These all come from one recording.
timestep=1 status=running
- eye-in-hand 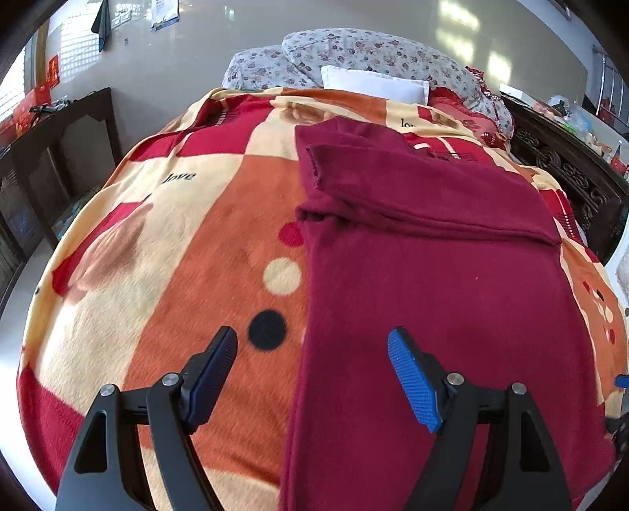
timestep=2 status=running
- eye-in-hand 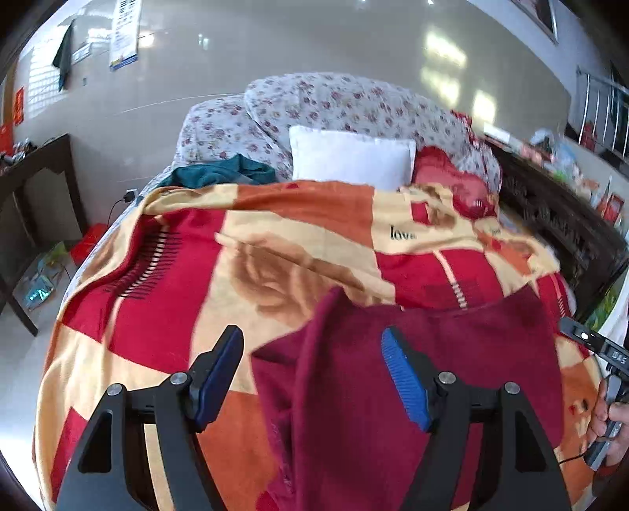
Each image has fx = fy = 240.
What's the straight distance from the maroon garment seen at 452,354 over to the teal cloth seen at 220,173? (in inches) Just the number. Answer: 24.3
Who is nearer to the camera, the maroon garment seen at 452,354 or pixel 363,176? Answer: maroon garment seen at 452,354
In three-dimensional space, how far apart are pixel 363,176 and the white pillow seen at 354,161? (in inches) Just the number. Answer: 2.1
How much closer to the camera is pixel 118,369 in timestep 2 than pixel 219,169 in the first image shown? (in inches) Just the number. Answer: 3.4
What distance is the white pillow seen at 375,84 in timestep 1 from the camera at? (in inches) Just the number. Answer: 25.4
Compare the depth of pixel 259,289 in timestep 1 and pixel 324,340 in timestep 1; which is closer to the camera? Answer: pixel 324,340 in timestep 1
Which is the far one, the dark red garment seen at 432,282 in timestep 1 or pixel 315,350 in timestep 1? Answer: dark red garment seen at 432,282 in timestep 1
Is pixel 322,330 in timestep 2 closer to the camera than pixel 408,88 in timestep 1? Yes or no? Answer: Yes.
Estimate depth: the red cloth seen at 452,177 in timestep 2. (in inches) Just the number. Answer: 28.5
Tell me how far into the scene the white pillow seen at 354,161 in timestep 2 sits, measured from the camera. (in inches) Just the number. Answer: 25.2
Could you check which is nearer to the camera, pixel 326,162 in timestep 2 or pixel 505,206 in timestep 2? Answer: pixel 326,162 in timestep 2
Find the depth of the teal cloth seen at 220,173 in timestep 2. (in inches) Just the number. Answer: 22.0
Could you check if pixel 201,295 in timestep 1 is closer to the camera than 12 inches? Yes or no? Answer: Yes.
